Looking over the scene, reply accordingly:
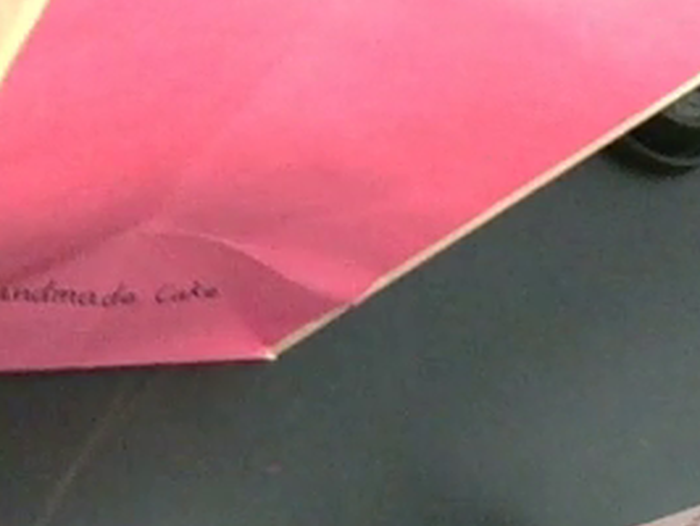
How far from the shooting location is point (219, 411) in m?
0.27

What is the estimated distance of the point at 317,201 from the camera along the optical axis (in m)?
0.21

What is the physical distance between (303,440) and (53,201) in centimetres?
12.4

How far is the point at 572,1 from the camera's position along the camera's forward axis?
0.14 metres

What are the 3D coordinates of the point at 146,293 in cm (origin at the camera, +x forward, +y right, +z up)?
(24.0, -4.6, -0.7)

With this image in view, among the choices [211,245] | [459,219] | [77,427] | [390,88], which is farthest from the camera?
[77,427]

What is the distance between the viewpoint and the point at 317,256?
22.5cm

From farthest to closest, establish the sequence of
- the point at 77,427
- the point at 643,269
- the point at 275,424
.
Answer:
the point at 643,269 → the point at 275,424 → the point at 77,427

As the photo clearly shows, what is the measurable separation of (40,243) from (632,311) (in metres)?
0.22

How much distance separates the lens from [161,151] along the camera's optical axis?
6.99 inches

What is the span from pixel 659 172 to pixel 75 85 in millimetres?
292

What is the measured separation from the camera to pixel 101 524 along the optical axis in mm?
249

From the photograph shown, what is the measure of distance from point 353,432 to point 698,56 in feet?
0.54

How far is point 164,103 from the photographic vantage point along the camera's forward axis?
15.5 centimetres

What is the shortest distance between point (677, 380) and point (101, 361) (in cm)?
19.8

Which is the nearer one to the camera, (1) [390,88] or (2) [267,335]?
(1) [390,88]

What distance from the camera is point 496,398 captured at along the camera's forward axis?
31.4cm

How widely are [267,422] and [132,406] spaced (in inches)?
1.41

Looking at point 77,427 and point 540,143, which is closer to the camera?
point 540,143

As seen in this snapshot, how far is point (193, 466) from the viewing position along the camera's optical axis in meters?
0.26

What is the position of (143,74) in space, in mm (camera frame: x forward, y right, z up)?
(141, -28, 25)

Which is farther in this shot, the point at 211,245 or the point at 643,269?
the point at 643,269

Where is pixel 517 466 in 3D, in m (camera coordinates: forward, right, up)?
(0.309, 0.050, -0.061)
